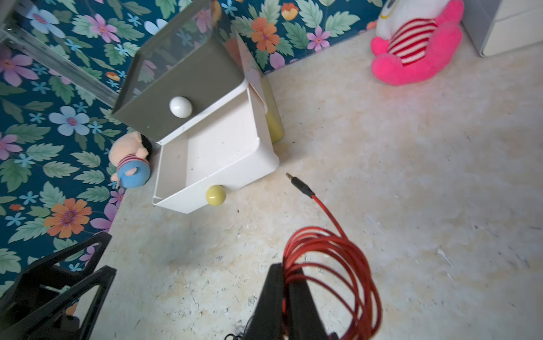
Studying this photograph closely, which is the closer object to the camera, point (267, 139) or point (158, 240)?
point (267, 139)

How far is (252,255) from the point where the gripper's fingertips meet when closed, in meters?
0.256

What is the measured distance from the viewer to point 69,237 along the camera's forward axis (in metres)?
0.565

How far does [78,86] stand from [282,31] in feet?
2.268

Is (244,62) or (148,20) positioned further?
(148,20)

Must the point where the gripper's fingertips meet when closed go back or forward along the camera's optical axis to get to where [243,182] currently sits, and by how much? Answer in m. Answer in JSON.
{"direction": "forward", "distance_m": 0.195}

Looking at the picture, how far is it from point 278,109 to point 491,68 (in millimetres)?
360

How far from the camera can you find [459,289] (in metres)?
0.206

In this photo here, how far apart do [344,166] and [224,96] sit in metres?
0.222

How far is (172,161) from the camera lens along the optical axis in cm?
34.7

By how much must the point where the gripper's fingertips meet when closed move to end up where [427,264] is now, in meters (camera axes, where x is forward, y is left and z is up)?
(0.130, -0.173, -0.059)

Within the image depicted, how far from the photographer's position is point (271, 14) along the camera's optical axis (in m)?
0.447

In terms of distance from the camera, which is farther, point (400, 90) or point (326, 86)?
point (326, 86)

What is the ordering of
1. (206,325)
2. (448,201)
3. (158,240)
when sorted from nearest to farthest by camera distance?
(448,201), (206,325), (158,240)

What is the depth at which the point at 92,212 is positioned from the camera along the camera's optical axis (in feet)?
2.025

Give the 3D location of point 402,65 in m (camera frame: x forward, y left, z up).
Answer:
(0.303, -0.195, 0.149)

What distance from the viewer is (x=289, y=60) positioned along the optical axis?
537 millimetres

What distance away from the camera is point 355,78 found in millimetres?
389

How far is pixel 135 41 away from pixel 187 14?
287 mm

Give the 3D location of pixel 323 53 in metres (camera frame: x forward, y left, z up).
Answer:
(0.467, -0.104, 0.257)

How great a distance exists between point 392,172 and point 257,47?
0.445 metres

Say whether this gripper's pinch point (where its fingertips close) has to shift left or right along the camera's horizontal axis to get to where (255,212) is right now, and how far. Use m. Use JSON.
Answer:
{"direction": "left", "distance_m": 0.048}

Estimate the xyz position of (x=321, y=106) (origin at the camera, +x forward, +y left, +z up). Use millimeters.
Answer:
(397, -85, 115)

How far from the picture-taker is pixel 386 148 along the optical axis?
302mm

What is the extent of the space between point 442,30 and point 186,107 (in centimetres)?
36.8

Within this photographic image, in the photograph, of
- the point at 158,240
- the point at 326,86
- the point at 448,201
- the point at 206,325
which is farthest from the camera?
the point at 158,240

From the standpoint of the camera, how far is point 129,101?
11.90 inches
